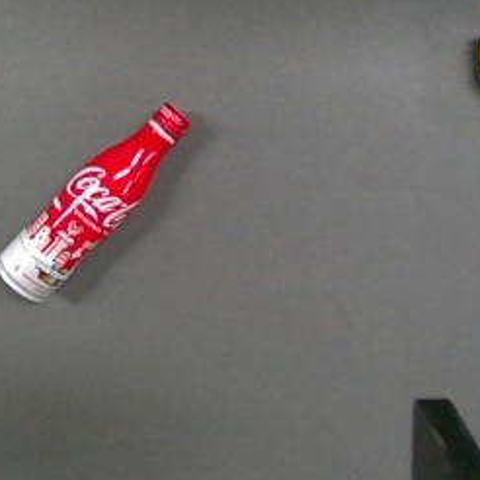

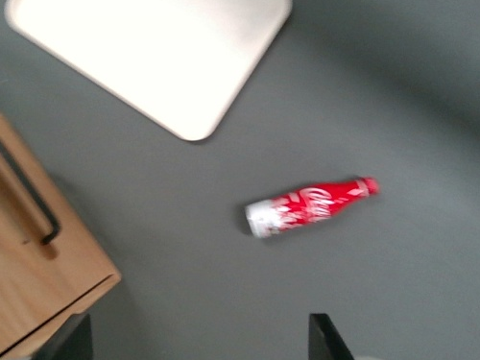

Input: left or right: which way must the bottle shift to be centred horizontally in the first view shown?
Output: right
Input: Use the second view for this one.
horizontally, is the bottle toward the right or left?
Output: right
